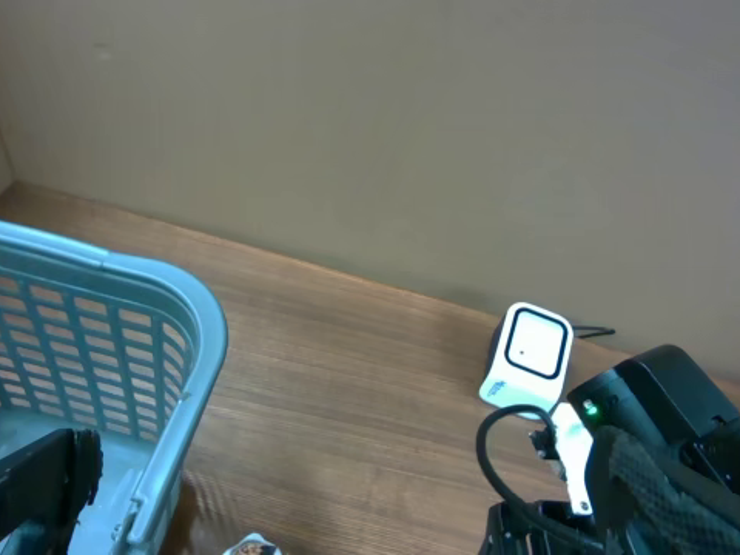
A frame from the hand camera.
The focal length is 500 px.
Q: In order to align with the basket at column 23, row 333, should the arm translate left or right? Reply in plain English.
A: With respect to the fingers, the basket at column 23, row 333 is located on the left.
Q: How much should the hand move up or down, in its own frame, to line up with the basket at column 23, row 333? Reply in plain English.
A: The up/down offset of the basket at column 23, row 333 from the tool axis, in the tool frame, is 157 millimetres down.
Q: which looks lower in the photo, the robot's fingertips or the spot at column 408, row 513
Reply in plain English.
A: The spot at column 408, row 513 is lower in the photo.
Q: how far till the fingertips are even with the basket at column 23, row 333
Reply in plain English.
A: The forward distance from the fingertips along the gripper's axis to the basket at column 23, row 333 is 288 millimetres.
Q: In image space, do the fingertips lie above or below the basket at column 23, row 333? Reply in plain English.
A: In the frame, the fingertips are below the basket at column 23, row 333.
